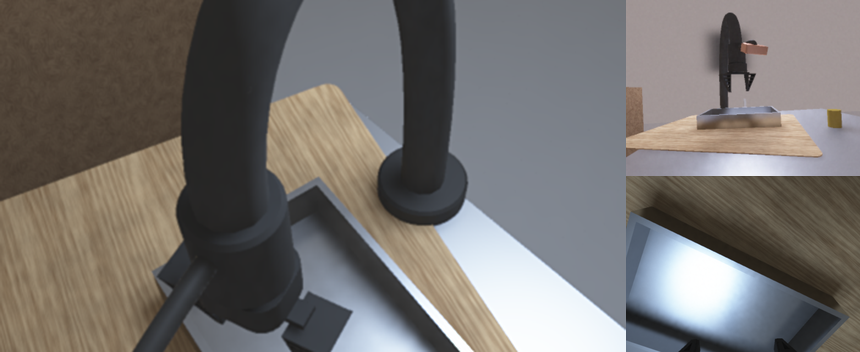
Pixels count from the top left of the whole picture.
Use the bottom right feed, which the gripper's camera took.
Say how far the tray at (711,296) is from the point at (655,184). Give it in m.
0.160 m
If I'm looking through this camera, how far away is the tray at (711,296) (m)?
0.260 m
How far is the point at (837,216) from where the picture was taken (m)?
0.220 m
The point at (702,336): less than 0.2 m from camera? Return a boolean.
False
Can you tell if the point at (655,184) is closer to the camera than the point at (669,293)? Return a boolean.
True
Depth of the point at (738,288) from the viewer (m)?
0.256 m
Could you work out the distance between the point at (738,288) and the point at (702,336) (m)?
0.112 m
